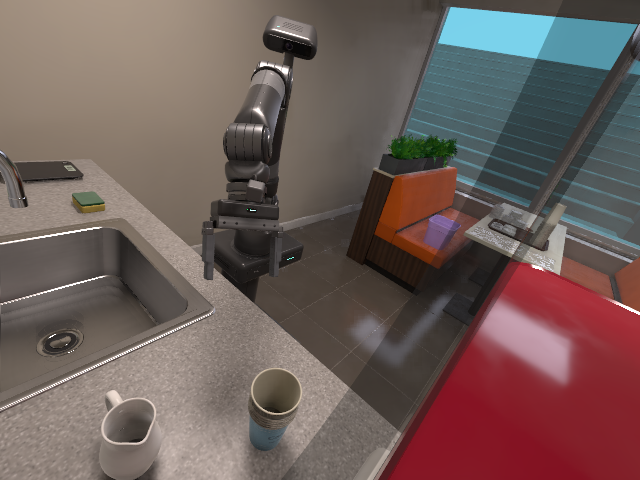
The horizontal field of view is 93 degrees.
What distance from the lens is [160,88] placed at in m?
1.697

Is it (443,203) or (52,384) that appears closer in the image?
(52,384)

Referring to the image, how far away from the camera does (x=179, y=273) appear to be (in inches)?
32.42

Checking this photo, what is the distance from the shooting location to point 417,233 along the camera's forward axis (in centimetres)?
274.9

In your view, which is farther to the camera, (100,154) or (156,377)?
(100,154)

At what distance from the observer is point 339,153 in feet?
10.763

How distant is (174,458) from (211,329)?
263mm

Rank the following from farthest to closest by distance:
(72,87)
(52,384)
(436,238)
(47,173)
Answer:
(436,238) → (72,87) → (47,173) → (52,384)

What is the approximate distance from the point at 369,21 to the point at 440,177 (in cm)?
158.9

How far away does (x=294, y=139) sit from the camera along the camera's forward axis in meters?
2.671

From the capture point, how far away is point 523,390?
0.107m

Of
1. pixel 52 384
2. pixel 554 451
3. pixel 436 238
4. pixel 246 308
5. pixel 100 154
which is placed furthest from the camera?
pixel 436 238

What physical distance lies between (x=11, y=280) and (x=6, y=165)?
461 millimetres

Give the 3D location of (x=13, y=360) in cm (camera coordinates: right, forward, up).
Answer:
(-69.8, 69.6, -27.4)

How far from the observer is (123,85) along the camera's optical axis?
1563 mm

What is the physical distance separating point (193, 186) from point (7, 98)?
38.63 inches

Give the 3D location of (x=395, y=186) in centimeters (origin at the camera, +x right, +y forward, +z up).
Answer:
(62.5, 253.1, 44.3)

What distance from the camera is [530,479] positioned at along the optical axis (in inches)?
3.16

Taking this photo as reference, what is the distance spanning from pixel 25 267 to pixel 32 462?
613mm

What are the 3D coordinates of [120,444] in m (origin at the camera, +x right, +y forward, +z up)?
(-0.246, 0.377, -0.252)

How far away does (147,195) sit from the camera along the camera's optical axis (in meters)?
1.923

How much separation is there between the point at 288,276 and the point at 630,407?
2.419 meters

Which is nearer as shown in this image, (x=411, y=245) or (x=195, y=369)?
(x=195, y=369)
